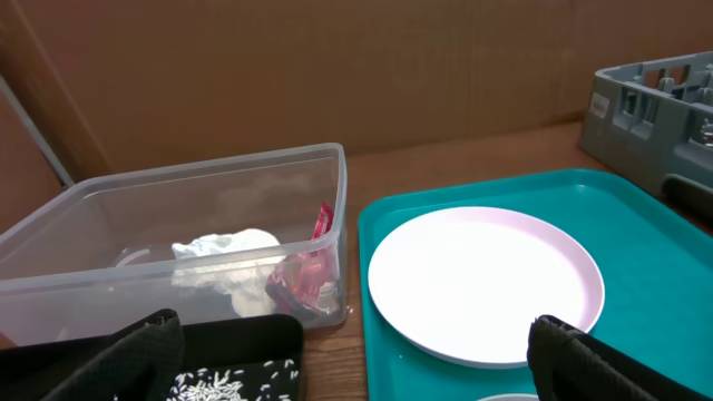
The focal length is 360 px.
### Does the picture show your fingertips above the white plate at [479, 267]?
no

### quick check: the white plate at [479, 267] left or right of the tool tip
right

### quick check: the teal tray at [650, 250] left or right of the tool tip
right

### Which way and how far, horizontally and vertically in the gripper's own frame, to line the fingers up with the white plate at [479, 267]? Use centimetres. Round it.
right 11 and down 13

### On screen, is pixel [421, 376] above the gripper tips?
no

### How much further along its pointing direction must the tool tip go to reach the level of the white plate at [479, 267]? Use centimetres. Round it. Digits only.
20

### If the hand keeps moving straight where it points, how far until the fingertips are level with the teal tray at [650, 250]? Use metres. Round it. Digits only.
0.20

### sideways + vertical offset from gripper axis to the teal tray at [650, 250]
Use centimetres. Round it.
right 26 and down 11

